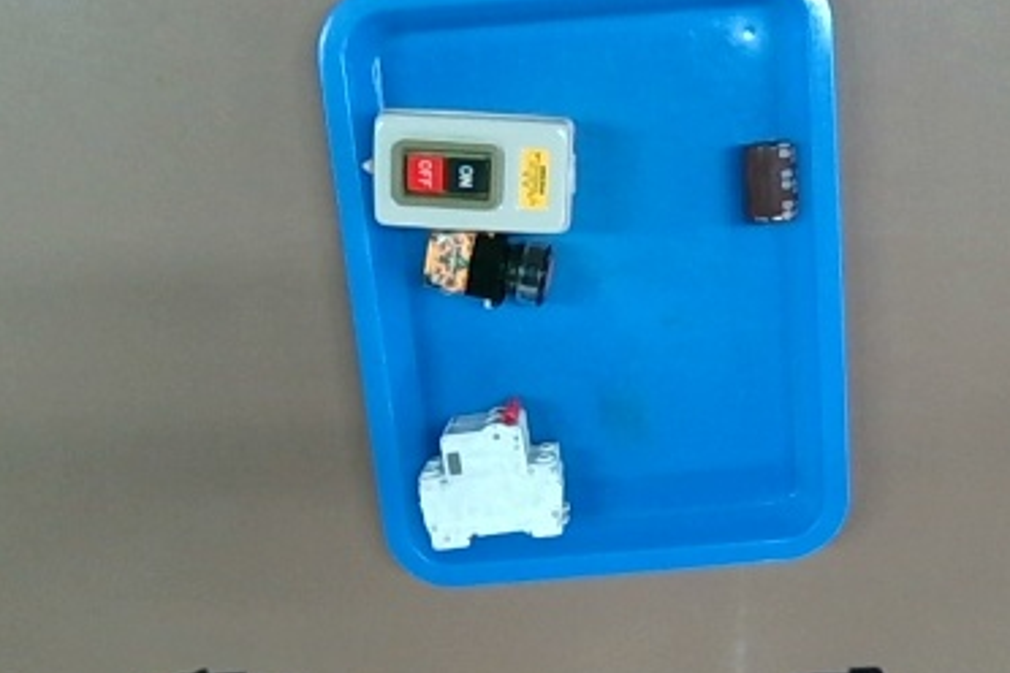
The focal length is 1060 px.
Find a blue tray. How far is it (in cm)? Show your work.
Position in the image: (661, 457)
Edge pixels: (348, 291), (843, 250)
Size in pixels = √((843 - 348)² + (291 - 250)²) = 497 px
Physical size ≈ 26.5 cm
Depth = focal length · physical size / size in pixels = 1060 · 26.5 / 497 = 56.5 cm
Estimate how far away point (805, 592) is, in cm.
64.0
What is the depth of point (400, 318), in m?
0.581
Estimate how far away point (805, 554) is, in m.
0.600
